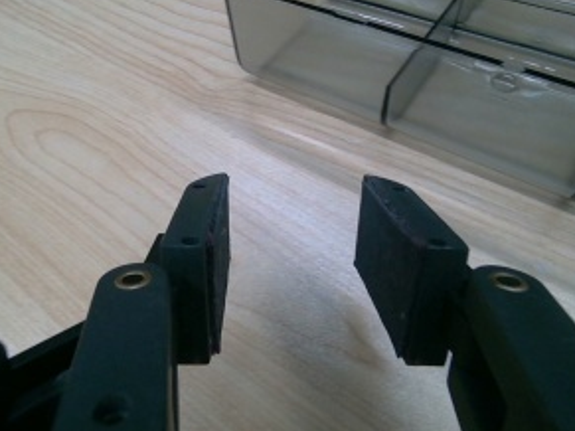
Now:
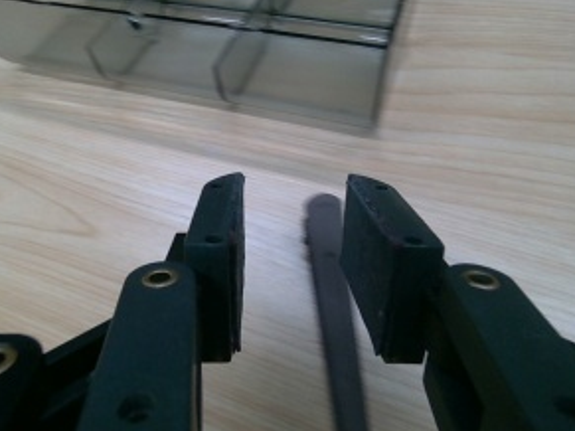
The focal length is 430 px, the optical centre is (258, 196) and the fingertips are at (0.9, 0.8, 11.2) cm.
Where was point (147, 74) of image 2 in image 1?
[426, 123]
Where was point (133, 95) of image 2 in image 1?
[407, 151]
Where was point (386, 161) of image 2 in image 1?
out of view
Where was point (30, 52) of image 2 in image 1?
[265, 61]
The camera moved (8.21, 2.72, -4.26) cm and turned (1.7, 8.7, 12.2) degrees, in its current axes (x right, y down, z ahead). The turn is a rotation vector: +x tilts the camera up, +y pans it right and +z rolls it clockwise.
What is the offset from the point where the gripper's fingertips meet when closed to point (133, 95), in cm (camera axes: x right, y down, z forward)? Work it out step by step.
Match in image 1: (407, 151)
Lens distortion: small
Without the rotation = (407, 151) rotated by (-1.7, -8.7, -12.2) degrees = (326, 143)
Parallax in x = 326 - 133 = 193 px
Pixels from centre = 326 - 258 = 68 px
Depth = (focal length · move right - pixels from centre · move ahead) / parallax = (430 · 8.21 - 68 · (-4.26)) / 193 = (3530.3 - (-289.68)) / 193 = 3819.98 / 193 = 19.8 cm
Right of the camera = (x - centre x) · depth / focal length = (133 - 258) · 19.8 / 430 = -5.8 cm
Down from the camera = (y - centre y) · depth / focal length = (95 - 196) · 19.8 / 430 = -4.7 cm
From the fingertips = (right, down, depth) - fingertips = (-5.8, -4.7, 19.8) - (0.9, 0.8, 11.2) = (-6.7, -5.5, 8.6) cm
Would closing now pinch that exact spot? no
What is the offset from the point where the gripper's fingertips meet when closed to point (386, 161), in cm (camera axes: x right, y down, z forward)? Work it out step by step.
Match in image 1: out of view, so can't triangulate
Depth ≈ 16.0 cm
Right of the camera = (x - centre x) · depth / focal length = (386 - 258) · 16.0 / 430 = 4.8 cm
Down from the camera = (y - centre y) · depth / focal length = (161 - 196) · 16.0 / 430 = -1.3 cm
From the fingertips = (right, down, depth) - fingertips = (4.8, -1.3, 16.0) - (0.9, 0.8, 11.2) = (3.9, -2.1, 4.8) cm
Would closing now pinch that exact spot? no
